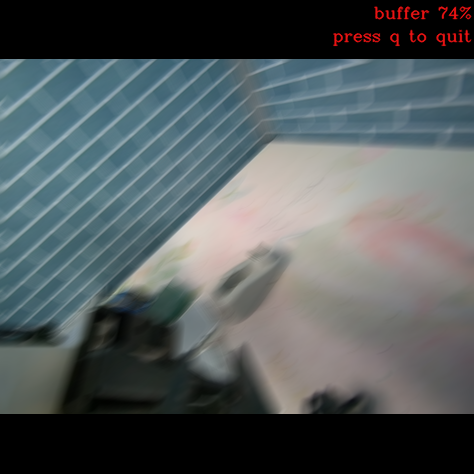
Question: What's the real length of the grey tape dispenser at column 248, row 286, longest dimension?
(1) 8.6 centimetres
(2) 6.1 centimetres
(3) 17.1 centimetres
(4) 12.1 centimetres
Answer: 4

